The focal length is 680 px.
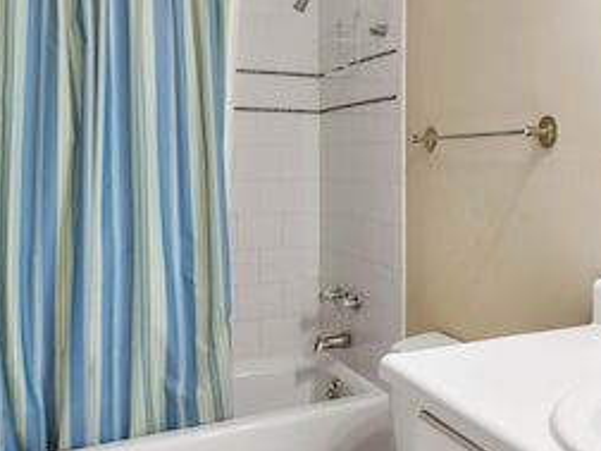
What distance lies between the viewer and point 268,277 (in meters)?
3.01

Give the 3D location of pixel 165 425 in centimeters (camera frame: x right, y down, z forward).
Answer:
(-34, 54, 210)

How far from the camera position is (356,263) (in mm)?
2690

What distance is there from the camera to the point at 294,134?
9.96 feet

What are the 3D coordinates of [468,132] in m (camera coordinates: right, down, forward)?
(0.47, -0.26, 1.86)

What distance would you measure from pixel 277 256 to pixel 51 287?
3.81ft

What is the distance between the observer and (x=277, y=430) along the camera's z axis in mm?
2088

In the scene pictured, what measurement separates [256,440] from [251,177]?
1229mm

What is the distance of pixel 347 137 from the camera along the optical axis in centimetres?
275

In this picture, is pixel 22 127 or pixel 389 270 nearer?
pixel 22 127

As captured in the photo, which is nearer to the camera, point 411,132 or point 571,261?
point 571,261

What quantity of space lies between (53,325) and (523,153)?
4.25 feet

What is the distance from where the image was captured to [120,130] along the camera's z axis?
1.99 meters

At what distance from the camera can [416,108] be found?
2156 mm

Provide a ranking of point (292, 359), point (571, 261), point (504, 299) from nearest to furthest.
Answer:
point (571, 261)
point (504, 299)
point (292, 359)

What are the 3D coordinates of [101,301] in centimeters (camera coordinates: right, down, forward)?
(-49, 19, 200)

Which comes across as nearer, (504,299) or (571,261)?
(571,261)

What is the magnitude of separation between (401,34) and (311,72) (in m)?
0.84

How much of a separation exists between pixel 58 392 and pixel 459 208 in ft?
3.77

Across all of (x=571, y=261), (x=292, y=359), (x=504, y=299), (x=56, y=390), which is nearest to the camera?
(x=571, y=261)

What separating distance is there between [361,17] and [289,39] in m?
0.51

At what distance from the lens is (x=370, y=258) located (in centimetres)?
256

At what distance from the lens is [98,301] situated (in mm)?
1997
